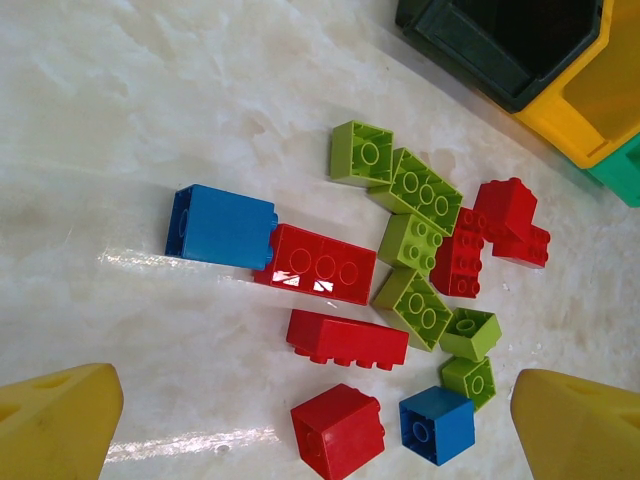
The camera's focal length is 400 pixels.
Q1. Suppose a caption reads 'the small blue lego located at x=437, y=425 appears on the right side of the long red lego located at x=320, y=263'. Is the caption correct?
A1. yes

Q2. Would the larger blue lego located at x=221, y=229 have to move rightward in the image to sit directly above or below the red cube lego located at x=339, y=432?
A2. yes

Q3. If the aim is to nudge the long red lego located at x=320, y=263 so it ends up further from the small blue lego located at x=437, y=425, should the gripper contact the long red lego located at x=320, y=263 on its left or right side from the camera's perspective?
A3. right

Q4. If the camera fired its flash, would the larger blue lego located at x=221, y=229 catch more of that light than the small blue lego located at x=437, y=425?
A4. yes

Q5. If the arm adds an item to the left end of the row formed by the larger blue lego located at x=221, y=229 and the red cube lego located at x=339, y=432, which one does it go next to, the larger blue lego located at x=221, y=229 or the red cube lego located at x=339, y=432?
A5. the larger blue lego

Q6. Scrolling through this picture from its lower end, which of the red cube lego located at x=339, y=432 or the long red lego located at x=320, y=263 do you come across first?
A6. the red cube lego

